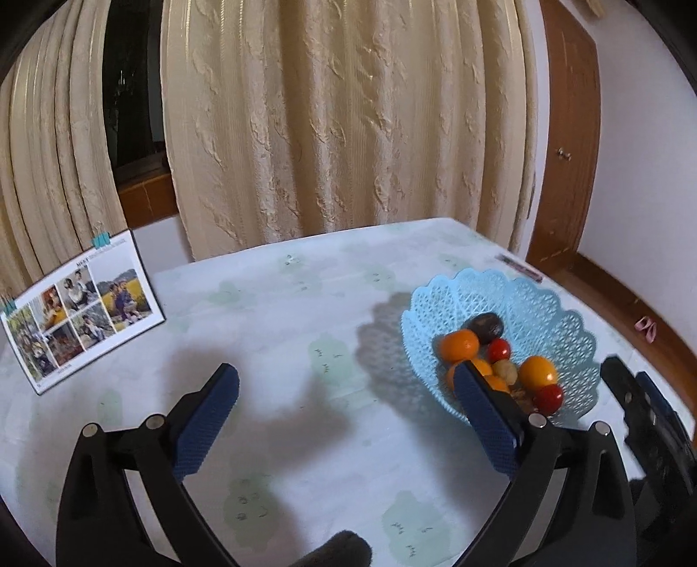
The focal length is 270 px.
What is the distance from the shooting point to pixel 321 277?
39.6cm

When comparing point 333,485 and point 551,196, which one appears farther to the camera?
point 551,196

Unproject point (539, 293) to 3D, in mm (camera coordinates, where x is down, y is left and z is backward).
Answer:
(7, -233, -262)

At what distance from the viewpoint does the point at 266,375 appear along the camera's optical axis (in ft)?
0.83

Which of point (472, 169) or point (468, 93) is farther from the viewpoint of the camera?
point (472, 169)

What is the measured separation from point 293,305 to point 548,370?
305mm

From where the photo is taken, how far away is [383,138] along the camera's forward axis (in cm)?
57.2

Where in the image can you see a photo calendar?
(83, 310)

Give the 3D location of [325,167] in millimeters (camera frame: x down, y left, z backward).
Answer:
(-272, 45, -563)

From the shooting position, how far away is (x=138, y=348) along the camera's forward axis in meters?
0.28

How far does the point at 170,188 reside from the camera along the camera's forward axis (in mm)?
550

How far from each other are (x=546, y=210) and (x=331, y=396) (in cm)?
167.4

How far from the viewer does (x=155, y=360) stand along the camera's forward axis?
0.858ft

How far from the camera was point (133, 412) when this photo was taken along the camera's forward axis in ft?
0.65

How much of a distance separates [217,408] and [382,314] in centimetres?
25.8

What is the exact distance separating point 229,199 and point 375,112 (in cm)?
41.2

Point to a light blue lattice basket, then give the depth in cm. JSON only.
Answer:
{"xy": [545, 305], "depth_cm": 25.5}

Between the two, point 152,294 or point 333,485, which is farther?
point 152,294

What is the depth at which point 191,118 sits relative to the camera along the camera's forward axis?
17.23 inches

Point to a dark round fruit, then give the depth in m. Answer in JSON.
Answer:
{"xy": [485, 326], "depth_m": 0.258}
